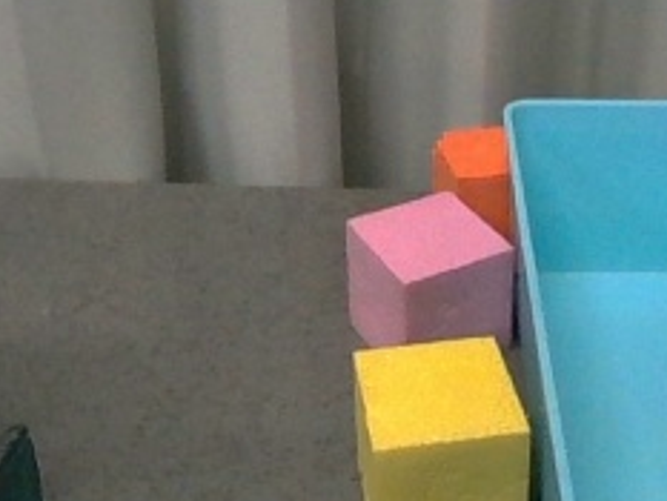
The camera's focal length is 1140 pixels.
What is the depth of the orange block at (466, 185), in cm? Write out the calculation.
Physical span ≈ 4.1 cm
Endpoints: (436, 188), (510, 183)
Apparent span = √((510 − 436)² + (188 − 183)²) = 74 px
Depth = focal length × physical span / apparent span = 1140 × 4.1 / 74 = 63.2 cm
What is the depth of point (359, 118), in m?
0.737
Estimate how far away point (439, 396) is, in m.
0.442
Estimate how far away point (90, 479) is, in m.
0.494
